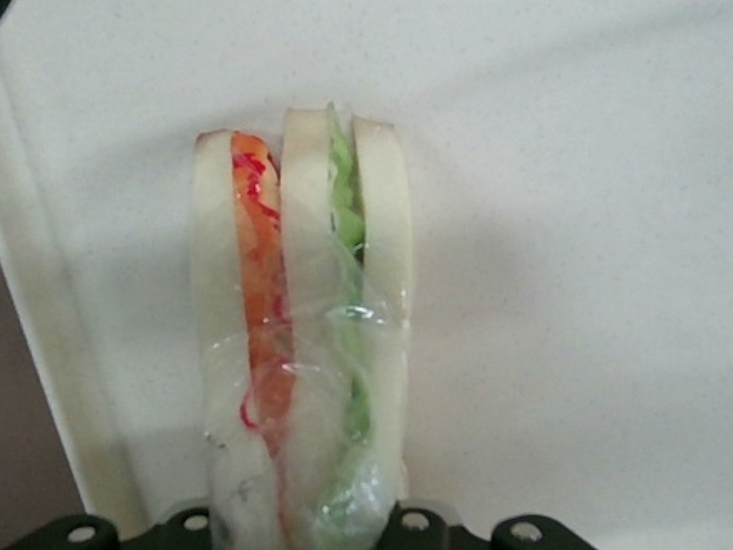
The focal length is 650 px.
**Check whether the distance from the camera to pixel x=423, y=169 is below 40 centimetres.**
yep

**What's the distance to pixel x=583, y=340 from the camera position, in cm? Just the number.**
18.4

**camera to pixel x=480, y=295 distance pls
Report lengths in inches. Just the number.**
7.2

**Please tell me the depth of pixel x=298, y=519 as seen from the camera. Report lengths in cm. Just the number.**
11.5

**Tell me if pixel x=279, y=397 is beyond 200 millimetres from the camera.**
nope

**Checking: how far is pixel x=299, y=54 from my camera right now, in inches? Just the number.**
6.7

